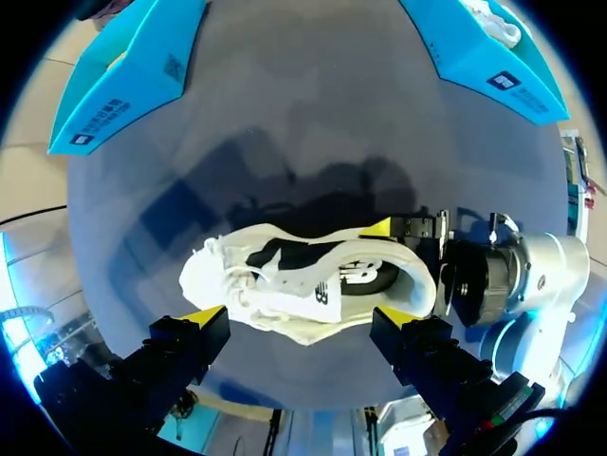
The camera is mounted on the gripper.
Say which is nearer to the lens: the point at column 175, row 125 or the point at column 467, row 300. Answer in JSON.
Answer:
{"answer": "point at column 467, row 300"}
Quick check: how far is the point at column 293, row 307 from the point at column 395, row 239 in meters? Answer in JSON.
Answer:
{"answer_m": 0.14}
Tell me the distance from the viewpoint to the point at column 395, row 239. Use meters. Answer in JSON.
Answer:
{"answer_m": 0.21}
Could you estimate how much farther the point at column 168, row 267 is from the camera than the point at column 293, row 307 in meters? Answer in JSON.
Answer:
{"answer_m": 0.11}
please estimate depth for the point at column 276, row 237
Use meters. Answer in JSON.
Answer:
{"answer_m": 0.23}
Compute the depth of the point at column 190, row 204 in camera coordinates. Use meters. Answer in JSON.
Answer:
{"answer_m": 0.25}
